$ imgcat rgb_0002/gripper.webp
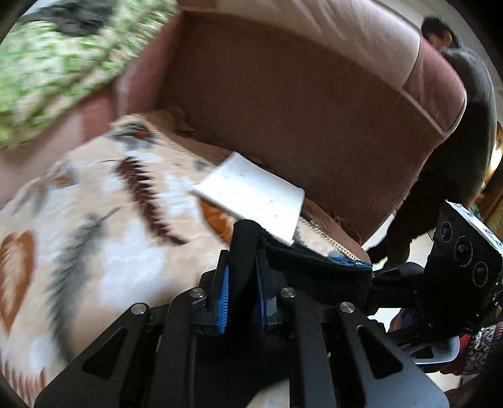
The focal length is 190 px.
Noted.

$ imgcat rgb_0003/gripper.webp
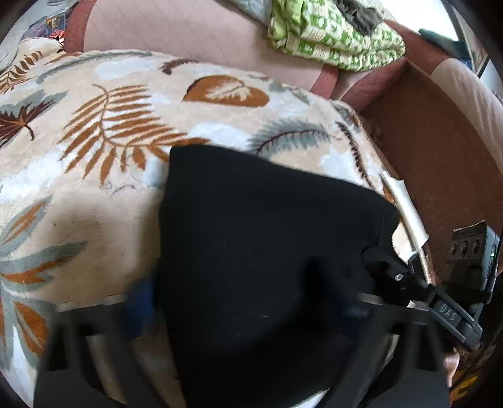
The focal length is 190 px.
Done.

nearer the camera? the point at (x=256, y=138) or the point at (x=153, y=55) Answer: the point at (x=256, y=138)
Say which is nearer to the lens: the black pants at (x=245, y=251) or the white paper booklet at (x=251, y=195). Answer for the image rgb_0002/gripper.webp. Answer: the black pants
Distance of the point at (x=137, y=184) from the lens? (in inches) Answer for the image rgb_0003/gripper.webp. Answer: 5.0 inches
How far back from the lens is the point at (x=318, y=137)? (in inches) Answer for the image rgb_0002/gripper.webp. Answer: 14.9 inches
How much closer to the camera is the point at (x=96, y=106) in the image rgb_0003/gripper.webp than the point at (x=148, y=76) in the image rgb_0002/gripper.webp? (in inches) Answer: 9.4 inches
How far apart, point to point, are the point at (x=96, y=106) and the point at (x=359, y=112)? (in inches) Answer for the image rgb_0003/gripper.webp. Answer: 29.8 inches
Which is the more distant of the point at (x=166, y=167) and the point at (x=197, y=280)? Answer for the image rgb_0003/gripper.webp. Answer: the point at (x=166, y=167)
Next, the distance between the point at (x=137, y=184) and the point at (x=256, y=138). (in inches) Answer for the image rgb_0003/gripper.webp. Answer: 5.9 inches
